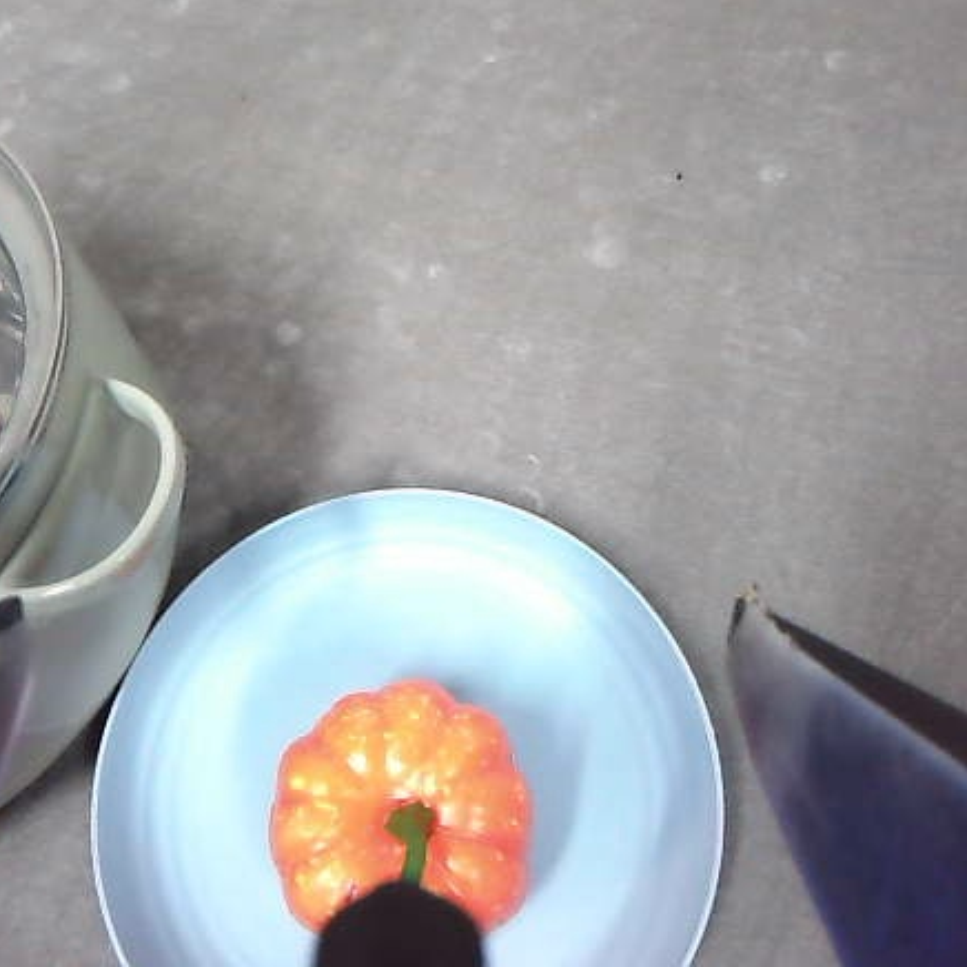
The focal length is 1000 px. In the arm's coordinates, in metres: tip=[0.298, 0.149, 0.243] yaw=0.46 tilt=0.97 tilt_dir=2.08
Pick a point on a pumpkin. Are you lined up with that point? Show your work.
Pumpkin: pixel (400, 792)
Spot straight below the gripper: (421, 874)
Gap right in the image ≈ -0.006 m
Gap up in the image ≈ 0.021 m
Image right, in the arm's axes = (cos(yaw), sin(yaw)) = (cos(0.46), sin(0.46)) = (0.896, 0.444)
Image up, in the arm's axes = (-sin(yaw), cos(yaw)) = (-0.444, 0.896)
Move = gap right · image right + gap up · image up = -0.006 · (0.896, 0.444) + 0.021 · (-0.444, 0.896) = (-0.015, 0.016) m
Goal = tip + move = (0.298, 0.149) + (-0.015, 0.016) = (0.283, 0.165) m
Distance to move = √((-0.015)² + 0.016²) = 0.022 m
Lined up (within 0.02 m)? 0.022 ≥ 0.02, so no
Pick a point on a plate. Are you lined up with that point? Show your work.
Plate: pixel (389, 571)
Spot straight below the gripper: (421, 874)
Gap right in the image ≈ -0.012 m
Gap up in the image ≈ 0.112 m
Image right, in the arm's axes = (cos(yaw), sin(yaw)) = (cos(0.46), sin(0.46)) = (0.896, 0.444)
Image up, in the arm's axes = (-sin(yaw), cos(yaw)) = (-0.444, 0.896)
Move = gap right · image right + gap up · image up = -0.012 · (0.896, 0.444) + 0.112 · (-0.444, 0.896) = (-0.060, 0.095) m
Goal = tip + move = (0.298, 0.149) + (-0.060, 0.095) = (0.238, 0.244) m
Distance to move = √((-0.060)² + 0.095²) = 0.112 m
Lined up (within 0.02 m)? 0.112 ≥ 0.02, so no
